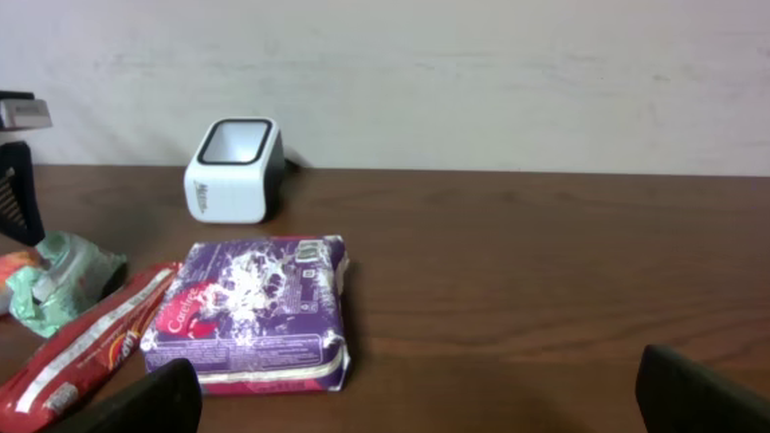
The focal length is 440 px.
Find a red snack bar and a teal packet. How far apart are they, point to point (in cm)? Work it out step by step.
Red snack bar: at (81, 355), depth ≈ 28.9 cm
Teal packet: at (59, 290), depth ≈ 32.2 cm
Difference in the image plane ≈ 5.7 cm
Depth difference = 32.2 - 28.9 = 3.3 cm
Total distance = sqrt(difference in the image plane^2 + depth difference^2) = sqrt(5.7^2 + 3.3^2) = 6.6 cm
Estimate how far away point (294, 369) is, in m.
0.269
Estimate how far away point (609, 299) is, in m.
0.368
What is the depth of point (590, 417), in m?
0.272
